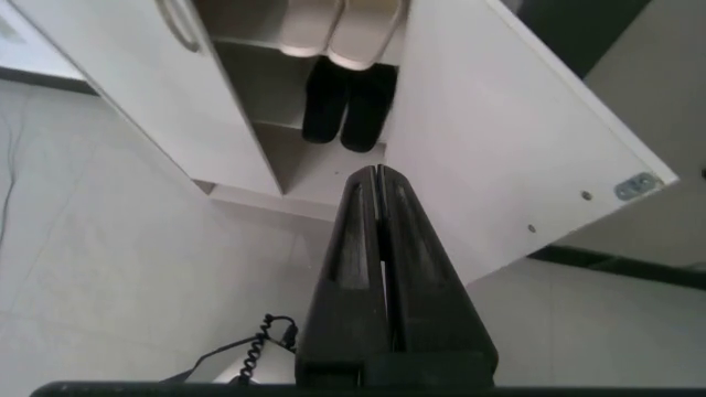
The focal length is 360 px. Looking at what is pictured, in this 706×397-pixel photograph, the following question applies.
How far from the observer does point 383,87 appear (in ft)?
2.380

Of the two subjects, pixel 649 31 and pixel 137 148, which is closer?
pixel 649 31

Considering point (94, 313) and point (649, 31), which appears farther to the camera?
point (94, 313)

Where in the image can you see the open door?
(498, 131)

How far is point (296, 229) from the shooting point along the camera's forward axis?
1055mm

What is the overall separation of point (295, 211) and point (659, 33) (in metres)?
0.895

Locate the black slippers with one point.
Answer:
(352, 103)

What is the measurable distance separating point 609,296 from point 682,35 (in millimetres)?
883

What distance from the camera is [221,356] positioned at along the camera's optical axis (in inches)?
38.22

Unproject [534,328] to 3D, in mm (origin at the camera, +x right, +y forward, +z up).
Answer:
(500, 963, -363)

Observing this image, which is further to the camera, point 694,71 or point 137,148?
point 137,148

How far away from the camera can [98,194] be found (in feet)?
3.724

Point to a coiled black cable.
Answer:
(254, 346)

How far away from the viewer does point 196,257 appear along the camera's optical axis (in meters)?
1.052

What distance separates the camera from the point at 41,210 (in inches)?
44.47

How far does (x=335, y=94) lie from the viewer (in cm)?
77.7

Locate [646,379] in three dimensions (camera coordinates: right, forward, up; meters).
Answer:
(0.768, 0.916, -0.482)

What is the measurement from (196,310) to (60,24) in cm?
79.4

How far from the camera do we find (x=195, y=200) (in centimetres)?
110.8

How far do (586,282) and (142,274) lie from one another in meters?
1.267
